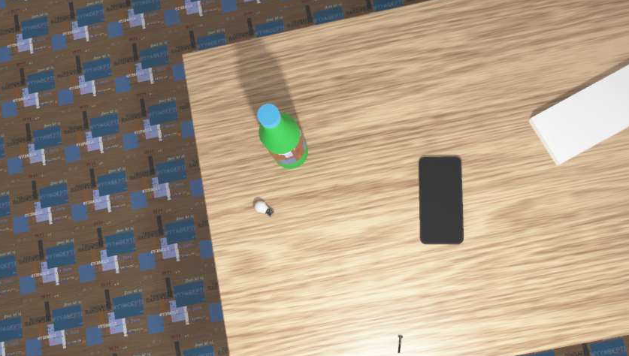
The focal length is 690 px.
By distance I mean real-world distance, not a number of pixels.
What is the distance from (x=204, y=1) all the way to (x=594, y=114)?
148.1 centimetres

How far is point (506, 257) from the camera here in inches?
43.25

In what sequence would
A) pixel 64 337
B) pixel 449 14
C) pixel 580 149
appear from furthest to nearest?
1. pixel 64 337
2. pixel 449 14
3. pixel 580 149

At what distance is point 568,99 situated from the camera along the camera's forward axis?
1.113 meters

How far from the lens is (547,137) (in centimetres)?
110.5

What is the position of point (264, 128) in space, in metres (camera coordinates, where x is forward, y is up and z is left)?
(0.973, 0.071, 0.071)

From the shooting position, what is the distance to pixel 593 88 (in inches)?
43.79

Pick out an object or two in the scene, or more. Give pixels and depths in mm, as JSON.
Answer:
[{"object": "phone", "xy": [440, 200], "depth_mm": 1117}, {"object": "bottle", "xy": [282, 137], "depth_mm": 997}, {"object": "bulb", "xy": [263, 208], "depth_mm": 1135}]

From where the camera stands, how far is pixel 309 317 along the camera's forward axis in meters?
1.112

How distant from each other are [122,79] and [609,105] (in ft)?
5.197

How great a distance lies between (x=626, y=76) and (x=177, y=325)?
145.5 centimetres

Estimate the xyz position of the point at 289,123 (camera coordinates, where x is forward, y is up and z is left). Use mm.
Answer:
(1005, 80, 36)

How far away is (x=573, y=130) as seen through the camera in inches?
43.42

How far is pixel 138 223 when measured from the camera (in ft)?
7.007

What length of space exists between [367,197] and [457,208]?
146 mm

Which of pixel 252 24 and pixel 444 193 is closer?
pixel 444 193

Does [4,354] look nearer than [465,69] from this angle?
No

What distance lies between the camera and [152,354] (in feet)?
6.751
